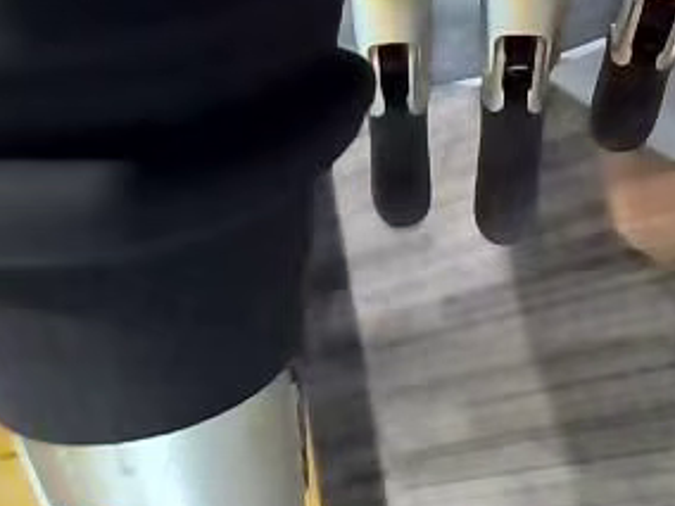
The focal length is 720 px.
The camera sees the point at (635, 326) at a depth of 0.582 m.
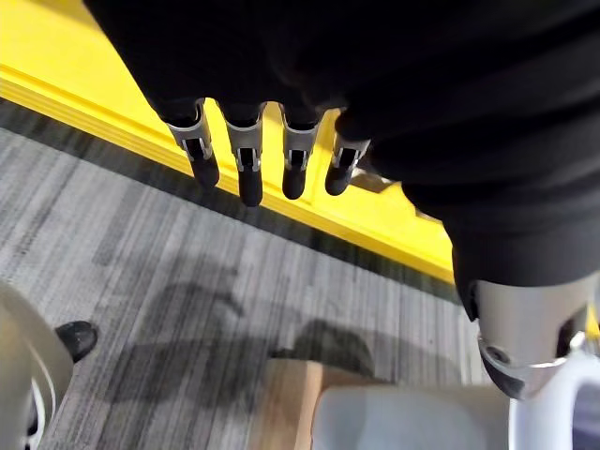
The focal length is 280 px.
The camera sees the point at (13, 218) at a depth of 0.488 m.
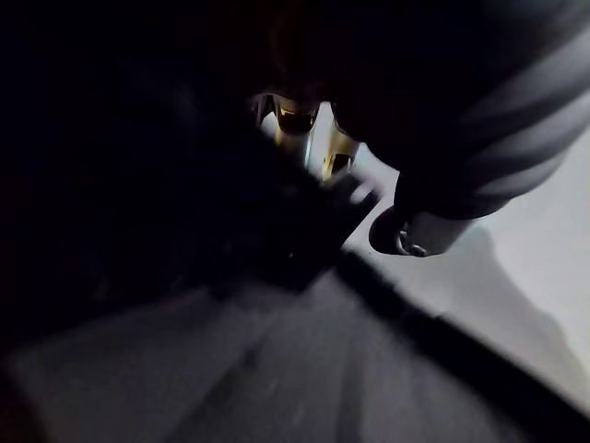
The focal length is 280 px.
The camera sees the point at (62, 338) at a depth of 0.070 m.
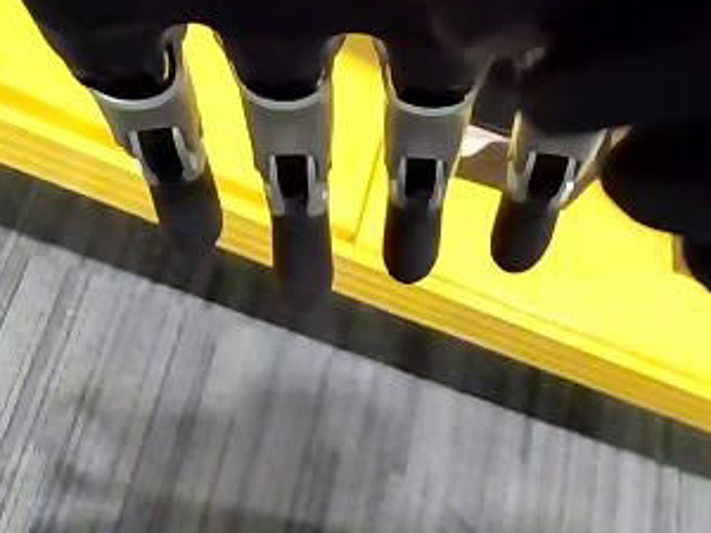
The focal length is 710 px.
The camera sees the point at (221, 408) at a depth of 0.592 m.
